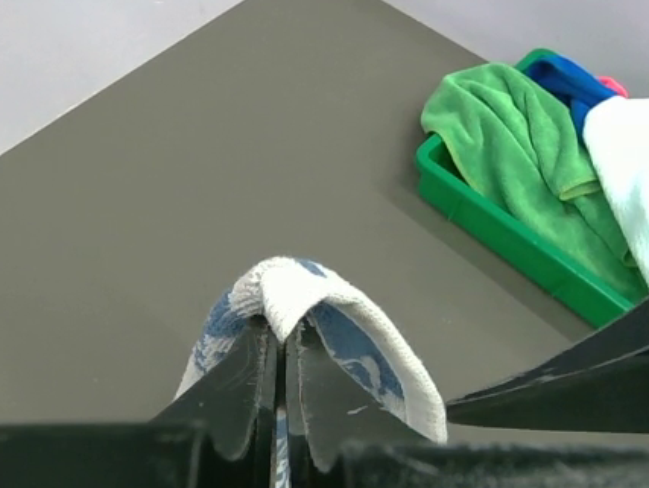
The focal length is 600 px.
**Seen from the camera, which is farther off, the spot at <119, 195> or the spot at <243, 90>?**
spot at <243, 90>

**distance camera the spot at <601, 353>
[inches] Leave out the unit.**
7.8

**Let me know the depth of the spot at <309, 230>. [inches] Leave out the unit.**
23.9

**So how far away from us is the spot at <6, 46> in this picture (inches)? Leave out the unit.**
21.3

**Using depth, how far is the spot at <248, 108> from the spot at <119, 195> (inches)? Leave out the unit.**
7.3

